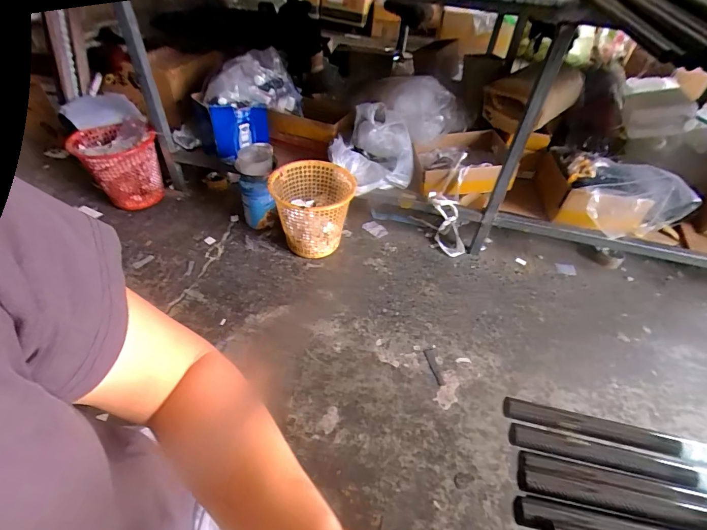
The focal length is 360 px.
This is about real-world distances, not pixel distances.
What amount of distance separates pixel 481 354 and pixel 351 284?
0.460 meters

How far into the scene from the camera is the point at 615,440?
38.5 cm

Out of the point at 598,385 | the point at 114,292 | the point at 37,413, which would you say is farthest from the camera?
the point at 598,385

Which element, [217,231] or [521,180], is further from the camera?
[521,180]

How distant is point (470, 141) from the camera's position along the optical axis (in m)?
1.447

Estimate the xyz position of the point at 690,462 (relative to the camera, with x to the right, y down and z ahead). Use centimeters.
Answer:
(34.8, 20.4, 37.2)

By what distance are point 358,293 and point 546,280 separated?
2.225ft

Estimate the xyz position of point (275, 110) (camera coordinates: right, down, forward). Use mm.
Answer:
(-302, -598, 1400)

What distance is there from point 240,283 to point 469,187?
864 mm

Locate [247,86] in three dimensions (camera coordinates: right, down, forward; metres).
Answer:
(-0.365, -0.615, 1.243)

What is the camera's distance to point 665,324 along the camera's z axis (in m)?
1.178

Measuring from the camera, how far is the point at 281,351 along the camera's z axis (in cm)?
103.0

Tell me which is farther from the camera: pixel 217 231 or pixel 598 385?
pixel 217 231

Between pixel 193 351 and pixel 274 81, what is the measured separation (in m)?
1.219

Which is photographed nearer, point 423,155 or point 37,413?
point 37,413

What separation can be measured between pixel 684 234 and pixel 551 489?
1363mm

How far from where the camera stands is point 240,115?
129.2 cm

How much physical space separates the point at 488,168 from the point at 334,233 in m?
0.579

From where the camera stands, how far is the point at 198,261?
4.059 feet

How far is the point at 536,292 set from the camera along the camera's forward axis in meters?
1.241

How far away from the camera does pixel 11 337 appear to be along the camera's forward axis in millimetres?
171

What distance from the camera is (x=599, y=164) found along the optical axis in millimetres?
1235

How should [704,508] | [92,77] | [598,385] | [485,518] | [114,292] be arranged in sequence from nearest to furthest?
[114,292] < [704,508] < [485,518] < [598,385] < [92,77]
